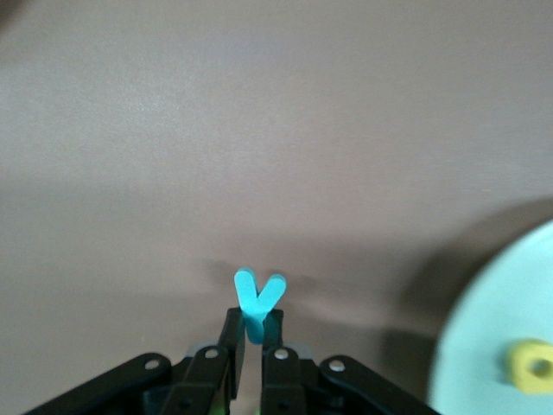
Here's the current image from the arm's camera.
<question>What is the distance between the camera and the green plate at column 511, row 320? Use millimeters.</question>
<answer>171 millimeters.</answer>
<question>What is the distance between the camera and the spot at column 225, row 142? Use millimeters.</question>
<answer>182 millimeters.</answer>
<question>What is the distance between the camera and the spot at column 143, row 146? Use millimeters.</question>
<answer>185 millimeters.</answer>
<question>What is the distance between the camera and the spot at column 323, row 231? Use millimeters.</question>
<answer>181 millimeters.</answer>
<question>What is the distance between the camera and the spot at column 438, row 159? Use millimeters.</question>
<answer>175 millimeters.</answer>
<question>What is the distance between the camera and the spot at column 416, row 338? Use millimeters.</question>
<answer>180 millimeters.</answer>
